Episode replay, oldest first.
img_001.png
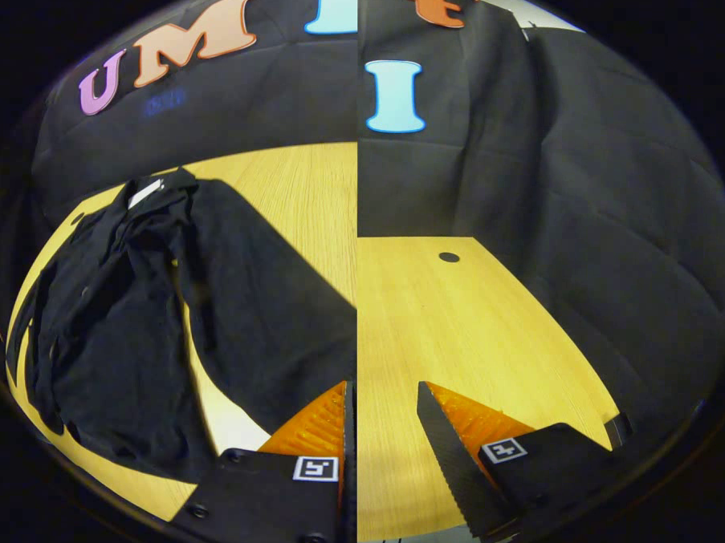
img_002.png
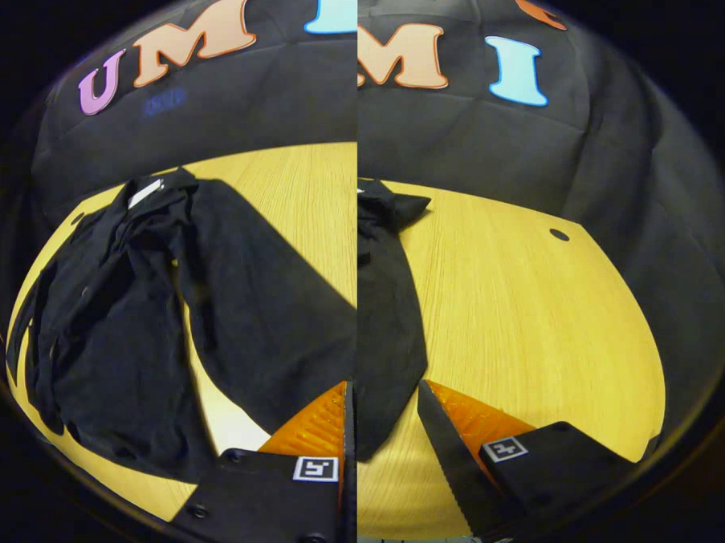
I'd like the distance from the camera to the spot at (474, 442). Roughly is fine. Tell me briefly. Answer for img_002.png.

Estimated at 65 mm.

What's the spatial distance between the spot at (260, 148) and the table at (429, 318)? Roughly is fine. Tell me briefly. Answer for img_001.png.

About 679 mm apart.

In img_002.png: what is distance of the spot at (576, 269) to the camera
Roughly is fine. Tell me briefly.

About 409 mm from the camera.

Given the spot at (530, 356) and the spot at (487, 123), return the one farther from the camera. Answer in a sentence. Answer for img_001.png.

The spot at (487, 123) is the farther one.

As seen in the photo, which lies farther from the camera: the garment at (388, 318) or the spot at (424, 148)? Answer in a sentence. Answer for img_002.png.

It would be the spot at (424, 148).

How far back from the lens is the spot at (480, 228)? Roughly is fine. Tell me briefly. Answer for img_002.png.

Close to 504 mm.

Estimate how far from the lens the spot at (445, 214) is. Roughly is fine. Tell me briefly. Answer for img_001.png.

Estimated at 747 mm.

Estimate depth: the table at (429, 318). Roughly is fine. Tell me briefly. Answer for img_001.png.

About 427 mm.

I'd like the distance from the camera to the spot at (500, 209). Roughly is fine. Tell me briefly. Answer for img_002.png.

Roughly 587 mm.

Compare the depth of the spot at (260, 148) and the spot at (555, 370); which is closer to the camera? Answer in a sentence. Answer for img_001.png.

The closer one is the spot at (555, 370).

